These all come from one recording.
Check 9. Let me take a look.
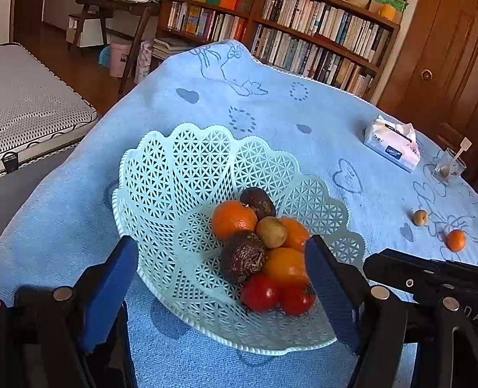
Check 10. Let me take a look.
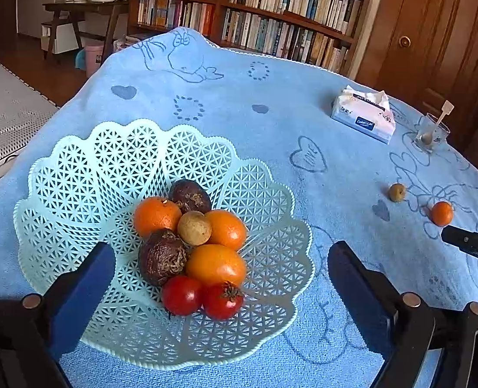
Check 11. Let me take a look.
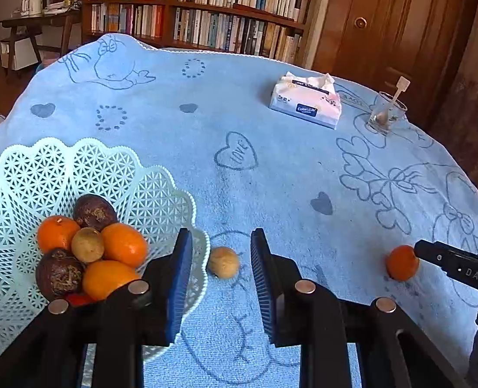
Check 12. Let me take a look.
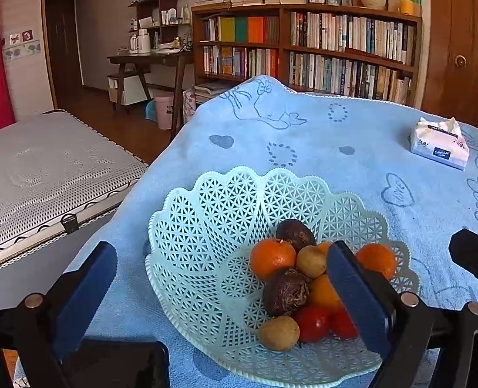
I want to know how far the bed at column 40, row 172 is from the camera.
about 1005 mm
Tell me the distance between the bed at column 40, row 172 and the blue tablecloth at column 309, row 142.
about 1194 mm
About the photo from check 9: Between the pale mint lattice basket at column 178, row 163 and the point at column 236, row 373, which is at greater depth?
the pale mint lattice basket at column 178, row 163
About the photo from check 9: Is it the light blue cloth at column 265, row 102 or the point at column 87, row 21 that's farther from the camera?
the point at column 87, row 21
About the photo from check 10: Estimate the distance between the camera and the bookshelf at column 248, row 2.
about 1250 mm
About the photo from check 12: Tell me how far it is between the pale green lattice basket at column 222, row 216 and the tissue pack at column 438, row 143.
about 433 mm
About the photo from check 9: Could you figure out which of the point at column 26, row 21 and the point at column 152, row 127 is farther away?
the point at column 26, row 21
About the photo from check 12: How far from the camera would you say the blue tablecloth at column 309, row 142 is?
about 447 mm
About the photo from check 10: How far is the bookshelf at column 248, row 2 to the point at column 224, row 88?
about 1201 mm
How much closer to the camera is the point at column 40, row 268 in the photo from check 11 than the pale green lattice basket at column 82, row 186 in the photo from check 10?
57 mm
